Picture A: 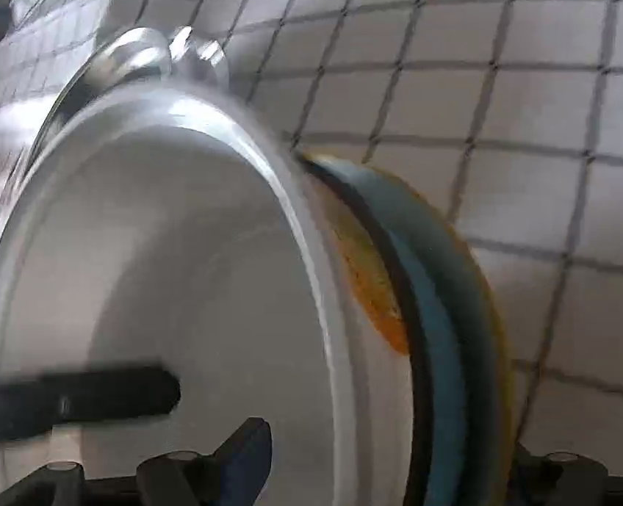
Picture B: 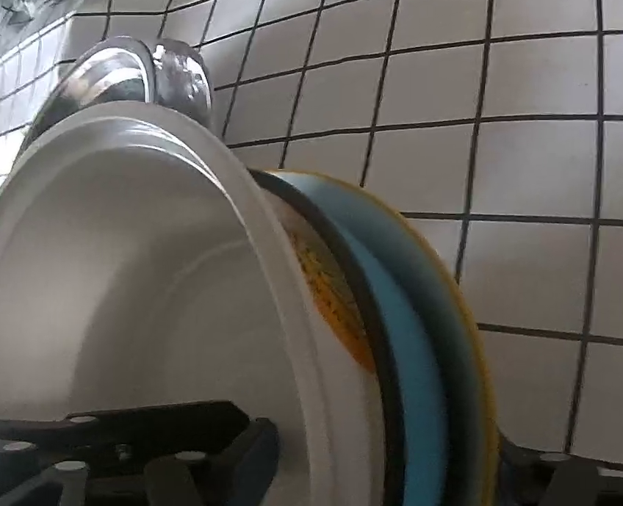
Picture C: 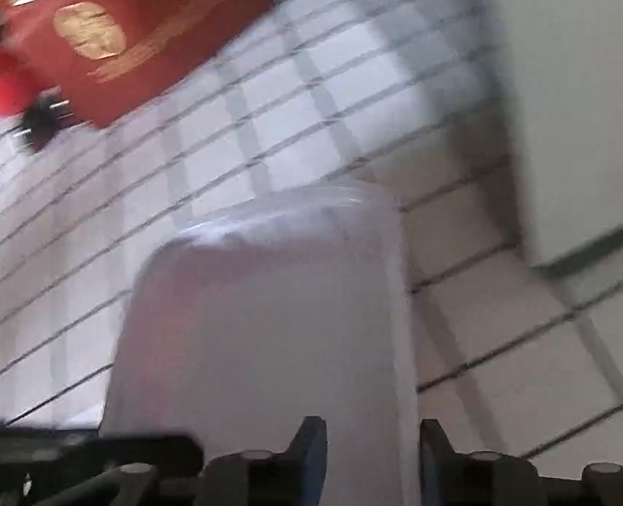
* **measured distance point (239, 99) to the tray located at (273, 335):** 204mm
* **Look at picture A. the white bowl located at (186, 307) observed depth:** 156mm
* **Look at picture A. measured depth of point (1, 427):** 130mm
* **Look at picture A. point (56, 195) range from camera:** 142mm
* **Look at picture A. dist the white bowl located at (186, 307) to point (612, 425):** 138mm
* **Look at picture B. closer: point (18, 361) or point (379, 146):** point (18, 361)
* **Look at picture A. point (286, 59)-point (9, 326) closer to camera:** point (9, 326)
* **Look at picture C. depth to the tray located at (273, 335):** 186mm
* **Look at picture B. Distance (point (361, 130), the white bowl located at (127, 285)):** 130mm
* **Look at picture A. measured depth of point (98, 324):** 165mm
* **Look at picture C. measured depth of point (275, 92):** 329mm
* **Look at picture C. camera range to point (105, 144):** 385mm
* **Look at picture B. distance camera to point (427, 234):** 206mm
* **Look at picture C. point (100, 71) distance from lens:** 337mm
